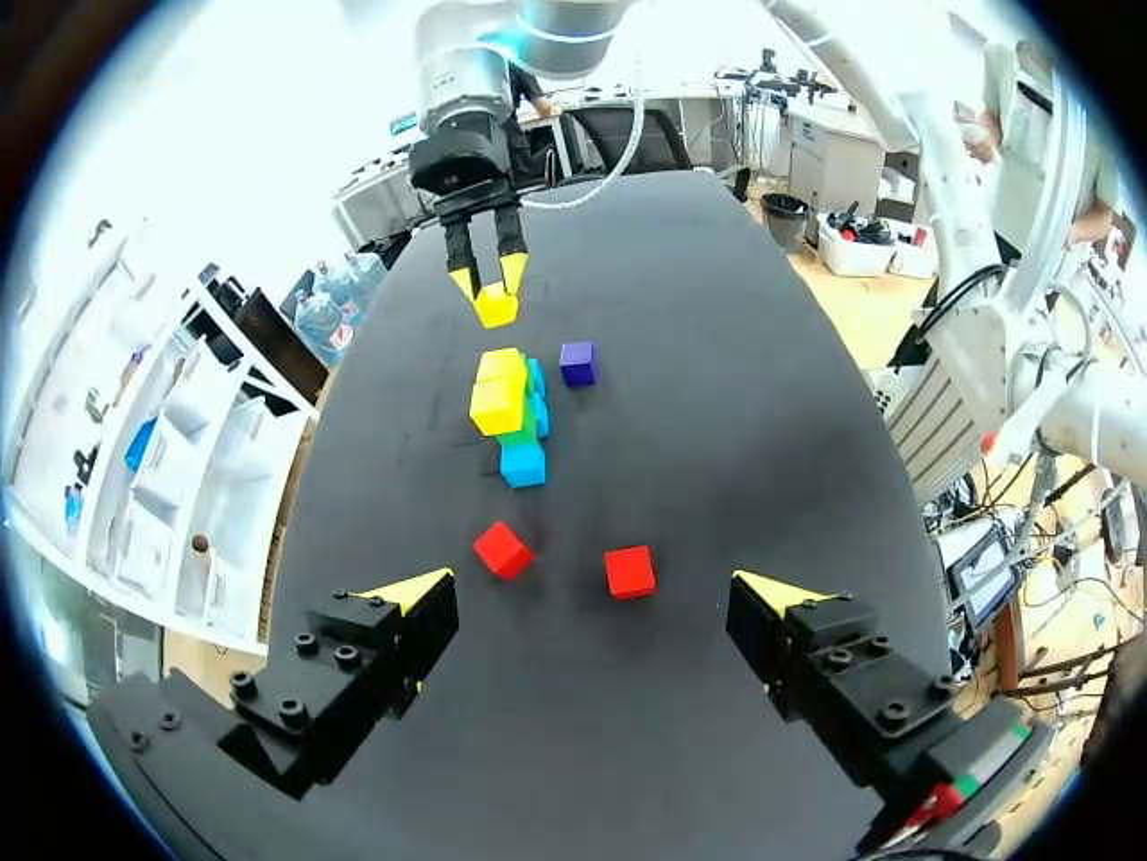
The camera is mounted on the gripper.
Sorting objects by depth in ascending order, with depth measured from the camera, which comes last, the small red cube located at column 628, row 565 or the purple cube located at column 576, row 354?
the purple cube
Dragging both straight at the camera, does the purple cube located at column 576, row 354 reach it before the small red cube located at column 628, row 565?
no
